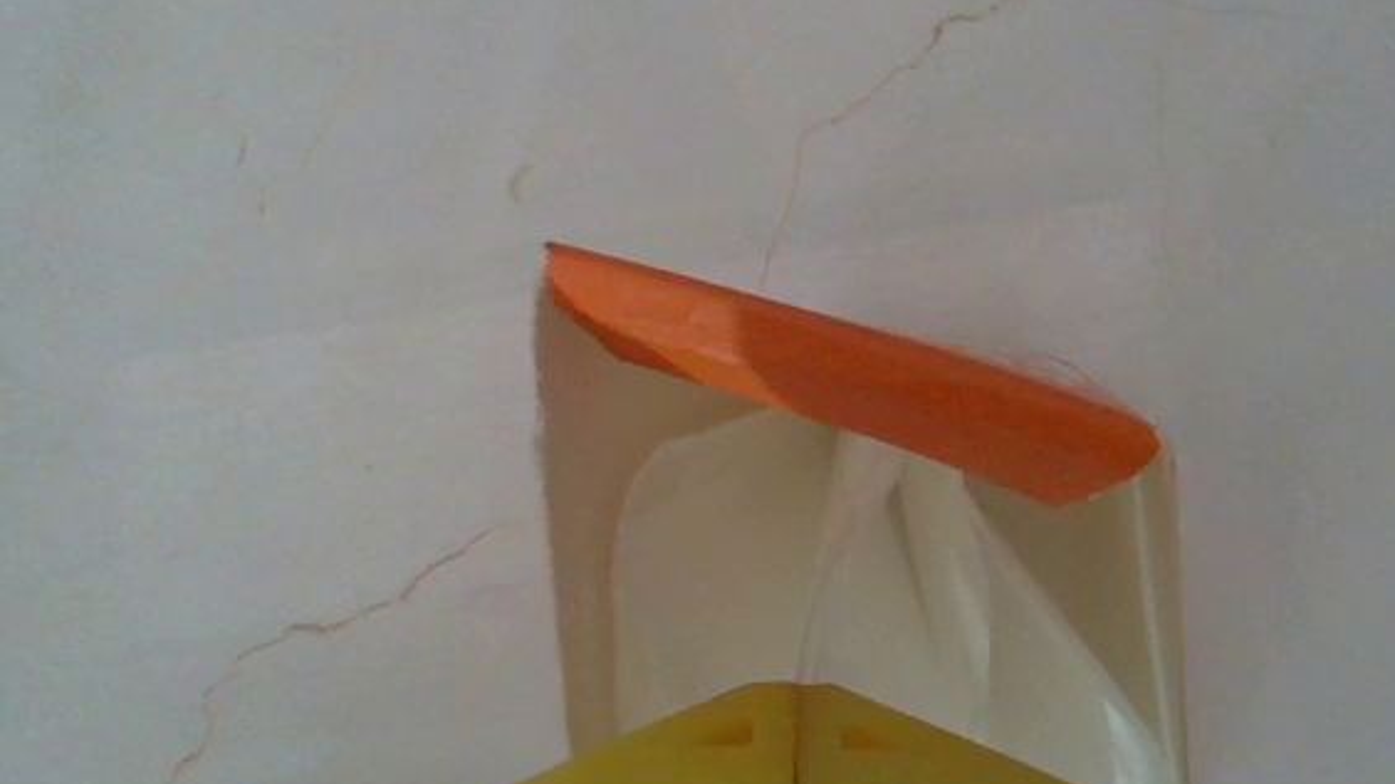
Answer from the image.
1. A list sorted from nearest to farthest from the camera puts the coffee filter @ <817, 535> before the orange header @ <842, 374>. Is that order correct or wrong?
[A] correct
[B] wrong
[B]
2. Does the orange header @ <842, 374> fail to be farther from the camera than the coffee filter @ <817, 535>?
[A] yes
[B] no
[A]
